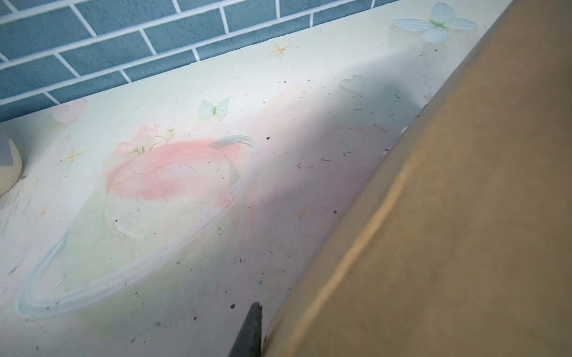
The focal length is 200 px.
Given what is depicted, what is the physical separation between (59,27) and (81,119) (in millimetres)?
114

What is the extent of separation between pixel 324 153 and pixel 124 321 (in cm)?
25.2

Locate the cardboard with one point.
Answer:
(464,216)

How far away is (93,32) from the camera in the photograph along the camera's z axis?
0.294 meters

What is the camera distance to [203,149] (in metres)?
0.257

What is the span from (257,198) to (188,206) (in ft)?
0.255

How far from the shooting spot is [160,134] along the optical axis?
10.84 inches

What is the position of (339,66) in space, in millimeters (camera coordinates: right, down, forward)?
(92, -181, 302)

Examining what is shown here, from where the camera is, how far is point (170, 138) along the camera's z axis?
0.888ft

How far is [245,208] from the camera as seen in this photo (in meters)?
0.216

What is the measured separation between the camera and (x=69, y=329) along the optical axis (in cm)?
18.2

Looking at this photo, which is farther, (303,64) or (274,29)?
(274,29)

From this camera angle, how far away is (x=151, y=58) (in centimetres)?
34.3

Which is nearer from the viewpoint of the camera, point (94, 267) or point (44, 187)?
point (94, 267)

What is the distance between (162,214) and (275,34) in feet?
1.180

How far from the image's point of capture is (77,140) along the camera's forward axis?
0.285 metres

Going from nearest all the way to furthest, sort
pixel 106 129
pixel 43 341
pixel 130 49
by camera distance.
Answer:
pixel 43 341 < pixel 106 129 < pixel 130 49

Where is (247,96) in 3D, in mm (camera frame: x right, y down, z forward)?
(-45, -134, 292)
